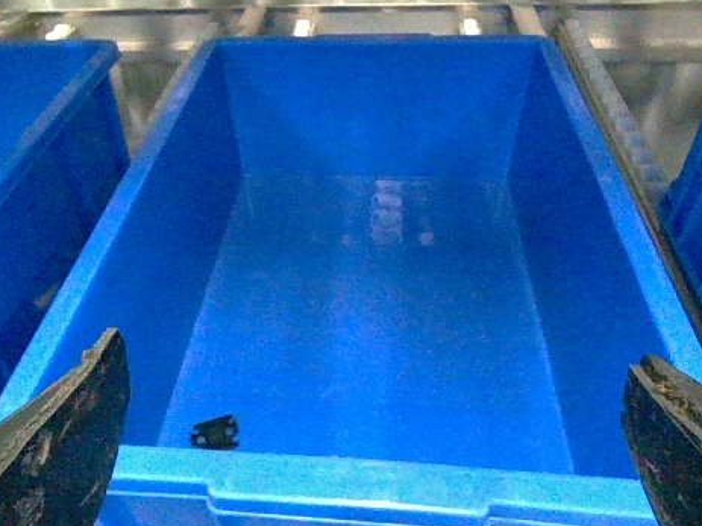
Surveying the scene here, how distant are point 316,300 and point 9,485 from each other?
0.523 metres

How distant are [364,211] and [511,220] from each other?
0.165m

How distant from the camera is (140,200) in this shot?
0.444 metres

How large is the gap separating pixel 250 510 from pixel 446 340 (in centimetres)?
31.4

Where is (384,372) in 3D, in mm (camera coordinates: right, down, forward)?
(28, 94, 528)

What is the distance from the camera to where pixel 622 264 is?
400 millimetres

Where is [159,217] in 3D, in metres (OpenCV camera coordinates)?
(-0.156, -0.037, 0.486)

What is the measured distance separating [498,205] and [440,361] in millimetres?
247

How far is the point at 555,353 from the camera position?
0.521 metres

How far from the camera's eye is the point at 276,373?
52.5 centimetres

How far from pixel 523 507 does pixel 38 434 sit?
0.742ft

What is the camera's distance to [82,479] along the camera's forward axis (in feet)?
0.276

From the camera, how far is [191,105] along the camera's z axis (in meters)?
0.569

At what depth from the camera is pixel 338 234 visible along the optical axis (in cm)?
67.0

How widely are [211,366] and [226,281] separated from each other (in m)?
0.111

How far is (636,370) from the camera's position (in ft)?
0.321

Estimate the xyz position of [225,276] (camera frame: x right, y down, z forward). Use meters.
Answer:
(-0.129, 0.014, 0.616)

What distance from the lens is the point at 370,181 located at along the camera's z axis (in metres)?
0.760
